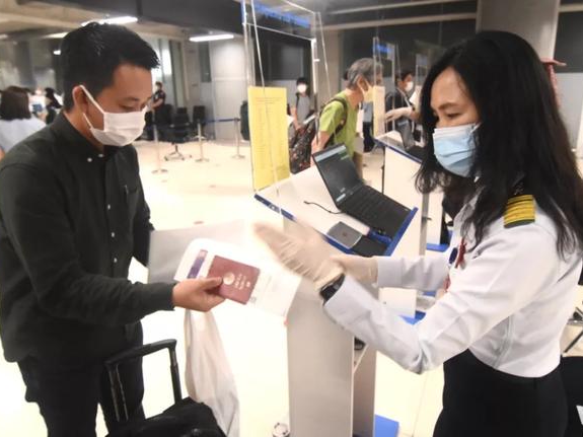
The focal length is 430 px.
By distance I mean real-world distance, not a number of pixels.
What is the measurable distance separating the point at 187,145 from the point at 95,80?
1050 cm

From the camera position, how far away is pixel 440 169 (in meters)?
1.21

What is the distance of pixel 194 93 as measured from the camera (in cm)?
1232

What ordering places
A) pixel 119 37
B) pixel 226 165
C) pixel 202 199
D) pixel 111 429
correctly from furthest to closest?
pixel 226 165
pixel 202 199
pixel 111 429
pixel 119 37

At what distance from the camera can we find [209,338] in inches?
49.7

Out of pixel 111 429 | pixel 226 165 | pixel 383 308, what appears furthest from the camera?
pixel 226 165

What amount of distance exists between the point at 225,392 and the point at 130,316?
45 centimetres

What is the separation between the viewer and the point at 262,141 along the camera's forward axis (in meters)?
1.43

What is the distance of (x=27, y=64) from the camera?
1089 centimetres

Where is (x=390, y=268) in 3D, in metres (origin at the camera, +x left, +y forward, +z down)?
(-0.28, 1.23, 0.14)

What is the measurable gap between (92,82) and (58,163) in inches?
8.5

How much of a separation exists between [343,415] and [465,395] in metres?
0.48

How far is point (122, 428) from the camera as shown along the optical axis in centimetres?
115

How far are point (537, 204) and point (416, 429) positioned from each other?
4.69 ft

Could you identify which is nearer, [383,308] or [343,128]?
[383,308]

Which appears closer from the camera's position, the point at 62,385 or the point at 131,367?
the point at 62,385

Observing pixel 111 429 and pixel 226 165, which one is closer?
pixel 111 429

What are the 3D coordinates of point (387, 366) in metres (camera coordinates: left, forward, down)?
(-0.52, 2.32, 0.80)

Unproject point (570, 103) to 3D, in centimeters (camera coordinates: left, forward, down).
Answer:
(-569, 885, -234)

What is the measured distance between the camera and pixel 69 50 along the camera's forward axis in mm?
1016

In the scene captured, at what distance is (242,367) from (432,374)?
3.26 feet

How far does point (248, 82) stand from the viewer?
1.38 metres

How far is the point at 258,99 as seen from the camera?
1.37m
